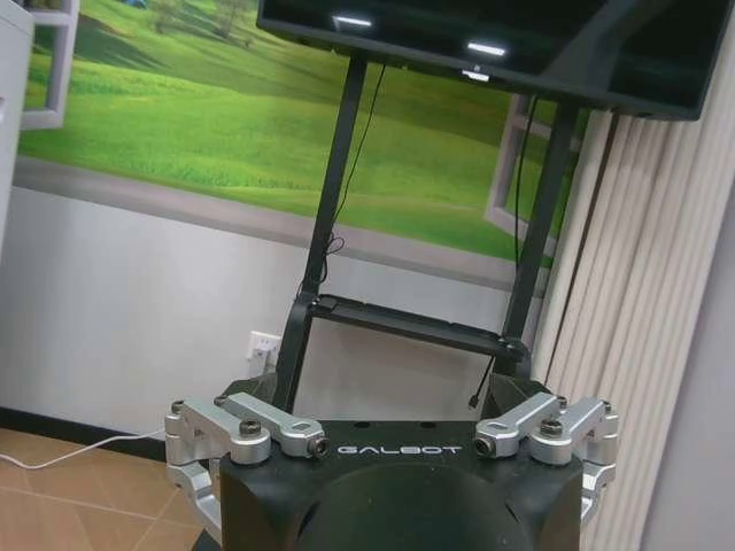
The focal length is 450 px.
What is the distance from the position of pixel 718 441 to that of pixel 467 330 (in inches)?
24.19

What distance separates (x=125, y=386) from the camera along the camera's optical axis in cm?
127.9

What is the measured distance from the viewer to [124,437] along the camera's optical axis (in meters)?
1.273

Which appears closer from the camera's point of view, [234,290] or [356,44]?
[356,44]

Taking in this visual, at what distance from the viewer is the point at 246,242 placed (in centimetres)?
123.6

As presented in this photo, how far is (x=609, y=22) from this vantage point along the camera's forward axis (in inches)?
36.56

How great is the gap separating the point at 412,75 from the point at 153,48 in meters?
0.691

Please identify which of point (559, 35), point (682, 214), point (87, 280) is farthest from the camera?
point (87, 280)

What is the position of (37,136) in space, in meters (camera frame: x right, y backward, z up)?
(-0.872, -1.202, 0.385)

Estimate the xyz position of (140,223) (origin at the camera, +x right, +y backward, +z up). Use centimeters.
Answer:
(-60.5, -123.0, 15.3)

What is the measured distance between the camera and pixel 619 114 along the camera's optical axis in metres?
1.086

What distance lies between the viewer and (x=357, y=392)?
1.282 m

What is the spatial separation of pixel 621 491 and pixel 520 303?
56.7cm

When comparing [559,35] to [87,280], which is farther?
[87,280]

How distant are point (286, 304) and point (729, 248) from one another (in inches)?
44.65

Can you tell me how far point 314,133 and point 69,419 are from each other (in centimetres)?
107.4

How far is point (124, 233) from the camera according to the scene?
4.047 ft

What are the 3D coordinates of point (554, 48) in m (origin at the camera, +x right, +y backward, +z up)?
(0.406, -0.938, 0.485)

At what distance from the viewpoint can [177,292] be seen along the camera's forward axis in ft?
4.104

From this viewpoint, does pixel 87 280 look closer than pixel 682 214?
No

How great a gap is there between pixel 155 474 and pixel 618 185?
56.19 inches

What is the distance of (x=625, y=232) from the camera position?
1.094 m

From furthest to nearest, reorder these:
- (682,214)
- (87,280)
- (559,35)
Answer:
(87,280)
(682,214)
(559,35)
